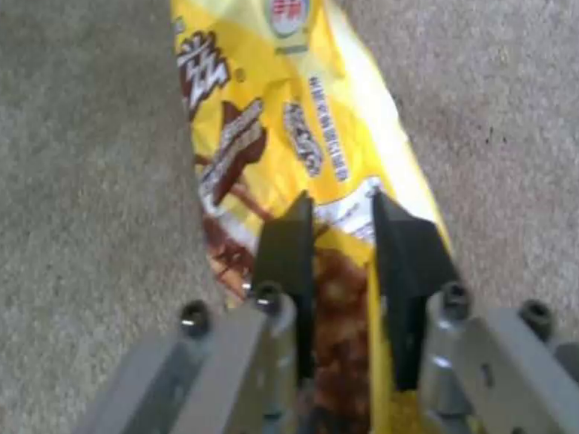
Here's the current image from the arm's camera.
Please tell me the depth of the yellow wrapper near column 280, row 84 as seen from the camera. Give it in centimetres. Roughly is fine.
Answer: 13 centimetres.
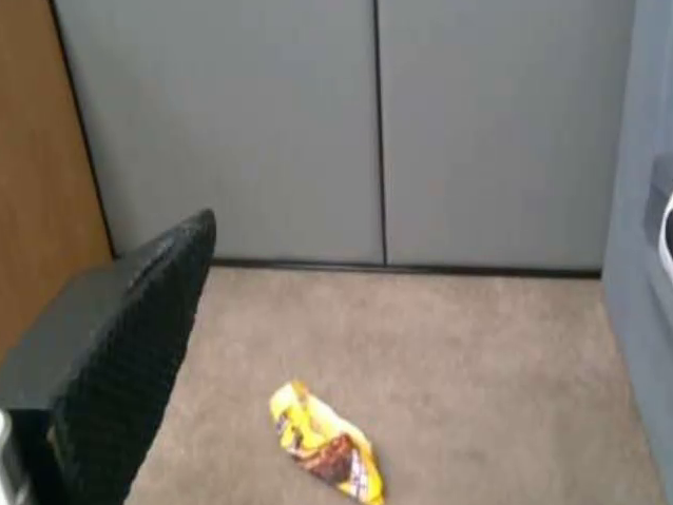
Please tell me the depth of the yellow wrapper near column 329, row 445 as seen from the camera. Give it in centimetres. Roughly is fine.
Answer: 69 centimetres.
